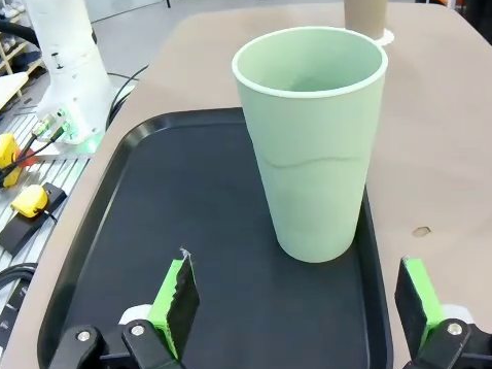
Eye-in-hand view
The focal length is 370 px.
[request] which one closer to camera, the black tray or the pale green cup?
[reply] Going with the pale green cup.
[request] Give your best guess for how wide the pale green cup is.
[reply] About 7.4cm across.
